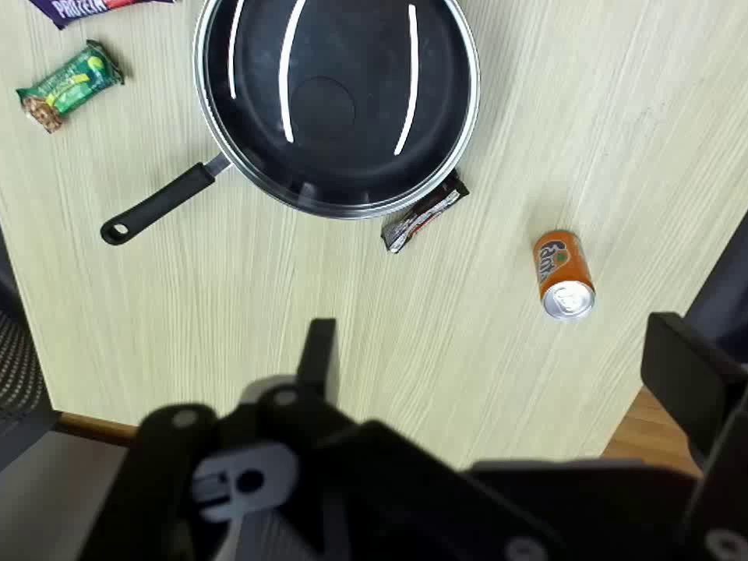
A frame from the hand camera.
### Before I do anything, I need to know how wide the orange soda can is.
0.055 meters or so.

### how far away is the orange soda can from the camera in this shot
It's roughly 0.603 meters from the lens.

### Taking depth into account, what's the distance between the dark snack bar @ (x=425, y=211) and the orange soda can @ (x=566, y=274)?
Estimated: 0.170 meters.

